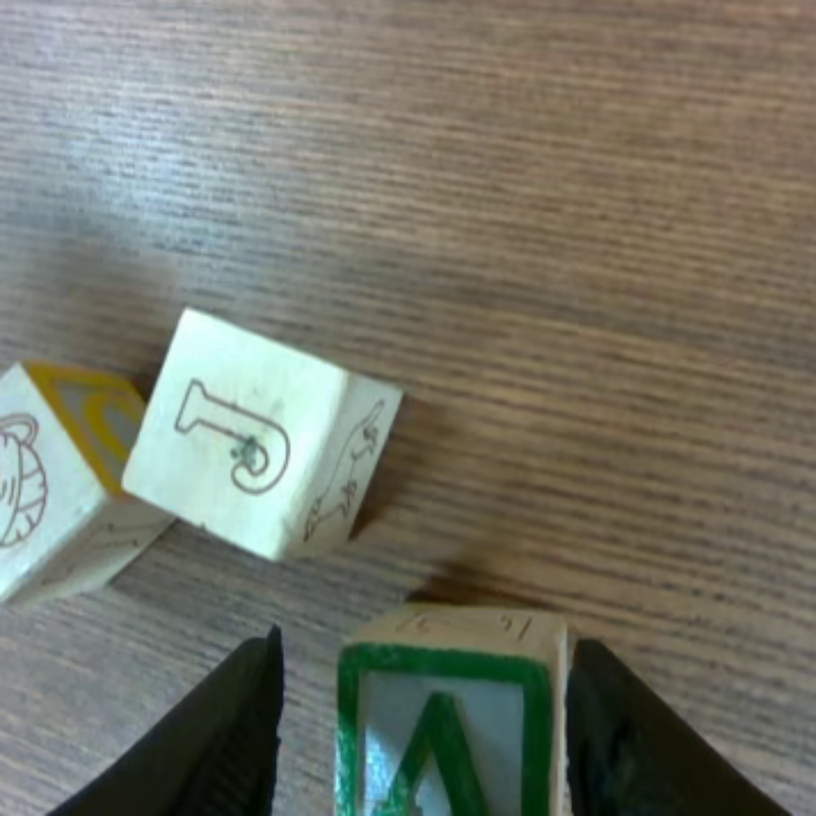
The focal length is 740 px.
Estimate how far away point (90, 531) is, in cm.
11.9
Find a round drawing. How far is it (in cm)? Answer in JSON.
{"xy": [3, 474], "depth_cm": 11.9}
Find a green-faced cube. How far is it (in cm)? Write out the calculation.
Position in the image: (449, 728)
Opposite edges: (339, 709), (561, 709)
Size in the image = 561 − 339 = 222 px
True size ≈ 2.7 cm
Distance = focal length × true size / size in the image = 740 × 2.7 / 222 = 9.0 cm
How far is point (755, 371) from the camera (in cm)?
12.1
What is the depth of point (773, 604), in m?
0.12
